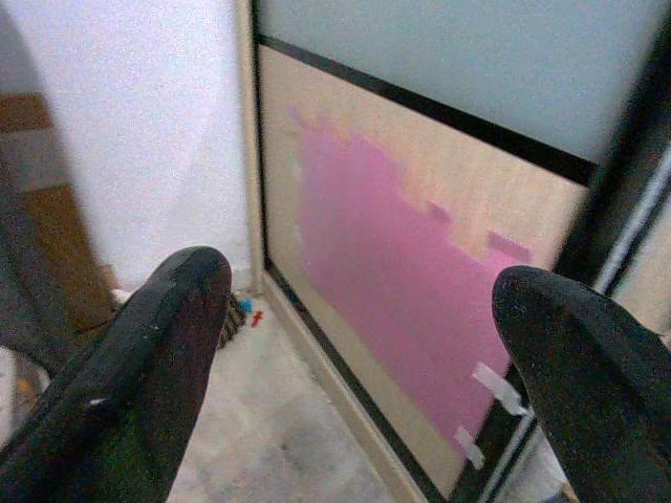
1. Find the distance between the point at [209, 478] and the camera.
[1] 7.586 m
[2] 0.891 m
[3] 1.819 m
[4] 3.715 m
2
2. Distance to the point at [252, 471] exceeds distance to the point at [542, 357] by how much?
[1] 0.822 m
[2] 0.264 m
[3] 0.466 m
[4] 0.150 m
1
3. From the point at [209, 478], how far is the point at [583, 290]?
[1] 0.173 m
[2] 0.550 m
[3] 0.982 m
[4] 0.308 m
3
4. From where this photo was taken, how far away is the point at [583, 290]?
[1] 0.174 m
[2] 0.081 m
2
